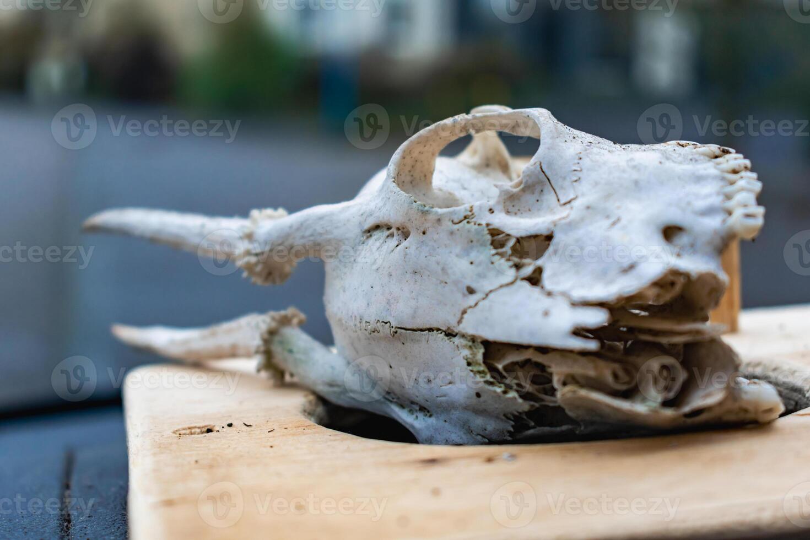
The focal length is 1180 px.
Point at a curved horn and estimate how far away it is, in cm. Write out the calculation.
Pixel: (233, 235)
Edge pixels: (85, 225), (335, 237)
Size in the image = sqrt((335 - 85)^2 + (237 - 225)^2) = 250 px
Actual size: about 10.0 cm
Distance = focal length * actual size / size in the image = 1180 * 10.0 / 250 = 47.2 cm
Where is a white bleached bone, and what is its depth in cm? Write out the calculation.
Pixel: (501, 285)
Edge pixels: (87, 227), (724, 285)
Size in the image = sqrt((724 - 87)^2 + (285 - 227)^2) = 640 px
Actual size: about 21.6 cm
Distance = focal length * actual size / size in the image = 1180 * 21.6 / 640 = 39.8 cm
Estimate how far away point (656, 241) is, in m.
0.377
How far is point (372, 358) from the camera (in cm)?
42.9
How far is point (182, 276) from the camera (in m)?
0.678
